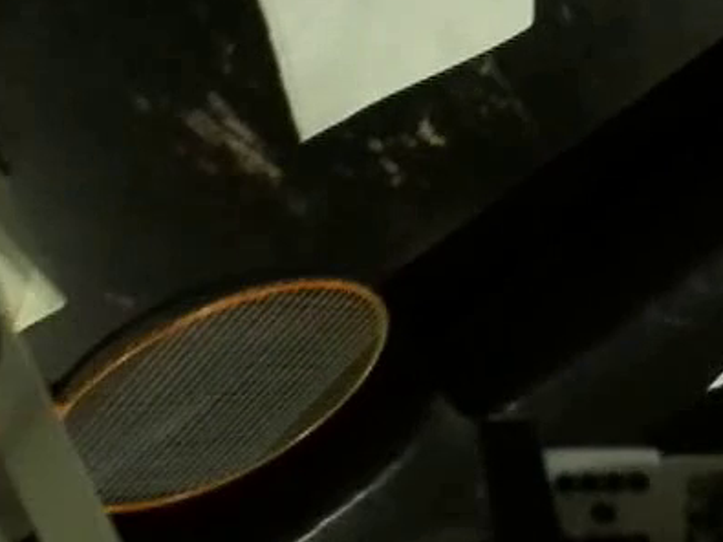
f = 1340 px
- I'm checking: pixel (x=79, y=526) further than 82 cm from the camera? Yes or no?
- No
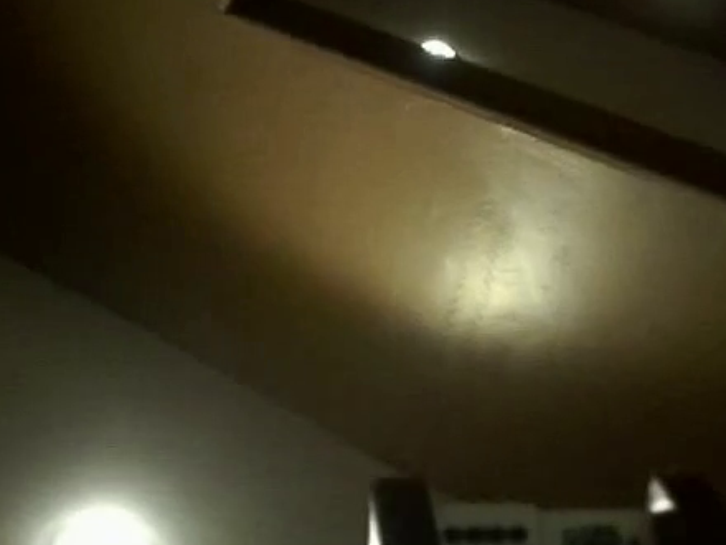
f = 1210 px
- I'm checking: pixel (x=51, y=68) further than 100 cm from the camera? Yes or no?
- Yes
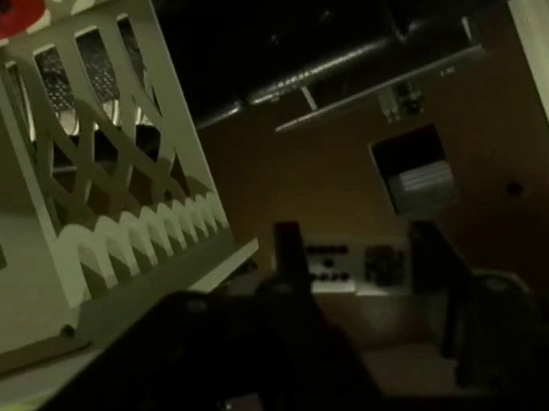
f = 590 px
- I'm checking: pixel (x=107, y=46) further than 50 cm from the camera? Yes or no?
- Yes
